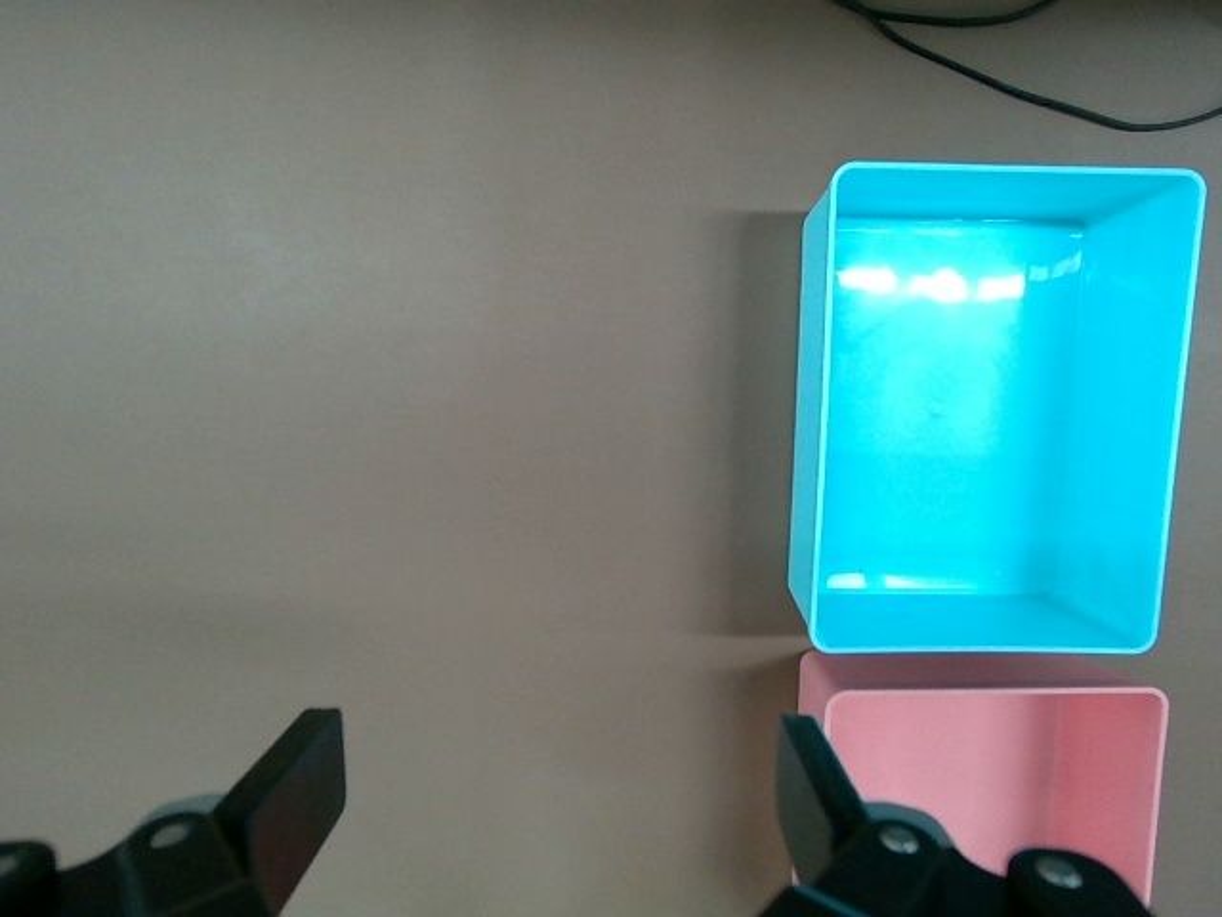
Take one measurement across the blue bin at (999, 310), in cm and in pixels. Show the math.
Physical size: about 31.6 cm
Edge pixels: (985, 649), (1006, 166)
Size in pixels = sqrt((1006 - 985)^2 + (649 - 166)^2) = 483 px
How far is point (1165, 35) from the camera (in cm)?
54.7
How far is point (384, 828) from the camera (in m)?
0.614
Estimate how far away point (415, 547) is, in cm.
58.5
